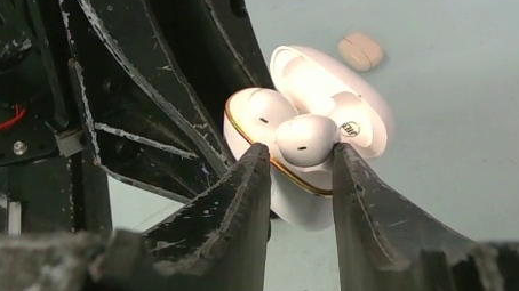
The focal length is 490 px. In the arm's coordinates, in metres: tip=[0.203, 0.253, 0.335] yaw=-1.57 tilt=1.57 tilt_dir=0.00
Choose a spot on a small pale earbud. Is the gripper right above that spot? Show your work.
Small pale earbud: pixel (309, 138)
Where the gripper would land: (298, 153)
Error right in the image: about 0.003 m
Error up in the image: about -0.001 m
Image right, in the arm's axes = (cos(yaw), sin(yaw)) = (cos(-1.57), sin(-1.57)) = (0.001, -1.000)
Image up, in the arm's axes = (-sin(yaw), cos(yaw)) = (1.000, 0.001)
Move = error right * image right + error up * image up = 0.003 * (0.001, -1.000) + (-0.001) * (1.000, 0.001) = (-0.001, -0.003) m
Goal = tip + move = (0.203, 0.253) + (-0.001, -0.003) = (0.202, 0.250) m
Length of the move = sqrt((-0.001)^2 + (-0.003)^2) = 0.003 m
Lined up (within 0.02 m)? 0.003 < 0.02, so yes
